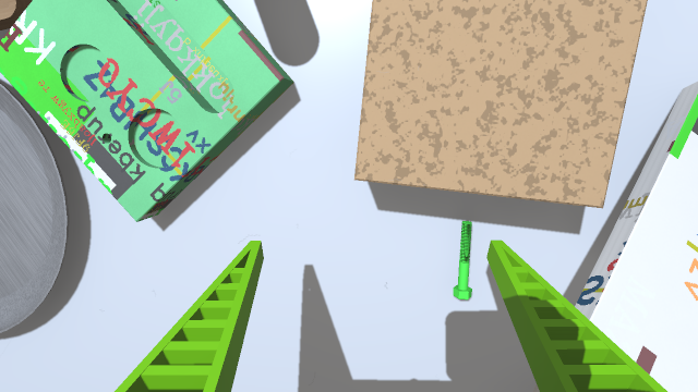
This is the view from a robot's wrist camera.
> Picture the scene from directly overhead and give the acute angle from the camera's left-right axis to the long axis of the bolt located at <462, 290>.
89 degrees
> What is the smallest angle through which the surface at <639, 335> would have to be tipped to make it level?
28 degrees
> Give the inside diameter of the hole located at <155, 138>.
2.8 centimetres
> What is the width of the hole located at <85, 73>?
2.6 centimetres
